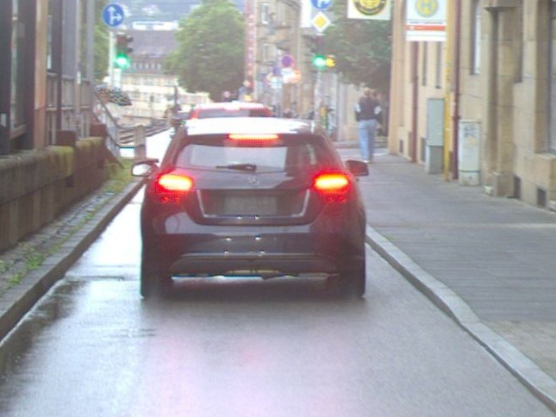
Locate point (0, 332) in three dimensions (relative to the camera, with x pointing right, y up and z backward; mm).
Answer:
(-1735, -774, -18725)

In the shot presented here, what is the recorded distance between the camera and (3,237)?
79.4 feet

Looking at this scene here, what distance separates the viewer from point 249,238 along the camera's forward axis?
22.3 meters

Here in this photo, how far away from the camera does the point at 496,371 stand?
17818 mm

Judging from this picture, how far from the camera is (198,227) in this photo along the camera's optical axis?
878 inches

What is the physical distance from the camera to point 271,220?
73.3ft

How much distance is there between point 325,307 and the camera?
889 inches

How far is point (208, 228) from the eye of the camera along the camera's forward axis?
2240 centimetres

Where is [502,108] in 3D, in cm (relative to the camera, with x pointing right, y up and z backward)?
(388, 173, -5088)

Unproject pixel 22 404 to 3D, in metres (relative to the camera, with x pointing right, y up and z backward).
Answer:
(-1.34, -1.03, -15.74)

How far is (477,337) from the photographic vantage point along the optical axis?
2057cm

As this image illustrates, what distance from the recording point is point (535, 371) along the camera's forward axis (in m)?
17.6
